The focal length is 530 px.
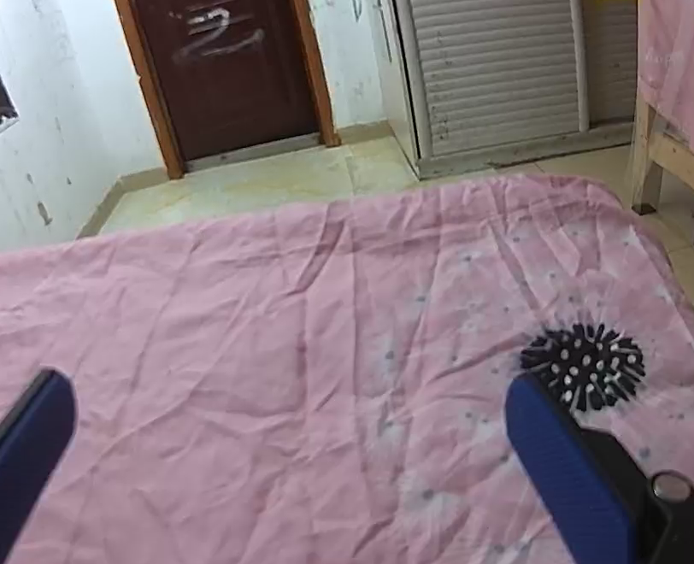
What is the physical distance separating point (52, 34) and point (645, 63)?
243.6 centimetres

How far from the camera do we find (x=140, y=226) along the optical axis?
2.23 metres

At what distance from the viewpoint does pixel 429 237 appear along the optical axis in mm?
290

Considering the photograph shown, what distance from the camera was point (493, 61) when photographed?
1859 mm

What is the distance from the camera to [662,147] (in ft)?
4.57

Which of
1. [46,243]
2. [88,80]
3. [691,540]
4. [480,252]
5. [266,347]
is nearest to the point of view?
[691,540]

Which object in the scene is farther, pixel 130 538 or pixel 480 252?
pixel 480 252

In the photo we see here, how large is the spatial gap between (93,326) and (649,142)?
169.0 cm

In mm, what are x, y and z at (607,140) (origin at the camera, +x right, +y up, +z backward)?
(1156, 587, -2049)

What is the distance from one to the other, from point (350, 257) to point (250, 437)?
0.12m

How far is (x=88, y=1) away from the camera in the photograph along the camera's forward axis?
6.776 feet

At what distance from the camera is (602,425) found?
0.562 feet

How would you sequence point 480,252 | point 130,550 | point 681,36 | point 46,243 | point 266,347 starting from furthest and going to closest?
point 46,243 → point 681,36 → point 480,252 → point 266,347 → point 130,550

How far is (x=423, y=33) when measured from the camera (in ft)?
5.85

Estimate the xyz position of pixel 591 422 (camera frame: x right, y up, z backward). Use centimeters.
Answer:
(9.0, -5.2, -17.3)

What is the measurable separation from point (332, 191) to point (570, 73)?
44.46 inches

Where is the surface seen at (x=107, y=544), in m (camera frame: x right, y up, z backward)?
(-0.083, -0.098, -0.160)

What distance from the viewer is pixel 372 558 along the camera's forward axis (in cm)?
14.9

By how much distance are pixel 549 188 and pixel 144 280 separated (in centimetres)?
25.5

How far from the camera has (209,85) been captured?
2.45 meters

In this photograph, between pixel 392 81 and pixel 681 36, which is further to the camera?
pixel 392 81

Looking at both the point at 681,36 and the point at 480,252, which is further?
the point at 681,36

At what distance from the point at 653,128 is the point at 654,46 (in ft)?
0.85
